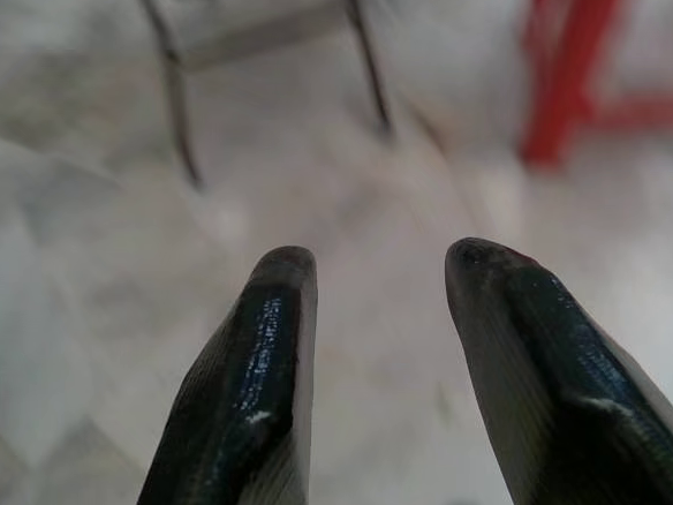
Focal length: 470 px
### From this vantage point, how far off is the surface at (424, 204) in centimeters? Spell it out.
Eighty-eight centimetres

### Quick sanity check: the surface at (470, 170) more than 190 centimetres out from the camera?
No

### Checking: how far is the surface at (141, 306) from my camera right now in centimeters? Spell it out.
Ninety-four centimetres

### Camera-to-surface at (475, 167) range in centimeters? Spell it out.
Eighty-nine centimetres

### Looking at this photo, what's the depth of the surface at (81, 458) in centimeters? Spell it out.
Eighty-seven centimetres

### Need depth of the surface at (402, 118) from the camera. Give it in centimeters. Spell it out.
Ninety-six centimetres

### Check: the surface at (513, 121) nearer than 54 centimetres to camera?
No

